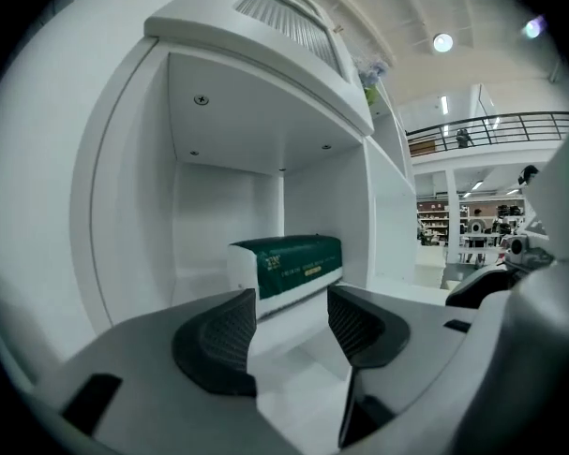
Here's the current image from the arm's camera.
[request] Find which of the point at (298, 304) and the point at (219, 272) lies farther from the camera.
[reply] the point at (219, 272)
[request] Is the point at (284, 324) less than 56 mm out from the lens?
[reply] no
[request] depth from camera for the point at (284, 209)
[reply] around 362 mm
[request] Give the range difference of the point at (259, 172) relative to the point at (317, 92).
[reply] around 223 mm
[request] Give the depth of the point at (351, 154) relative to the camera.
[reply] around 203 mm
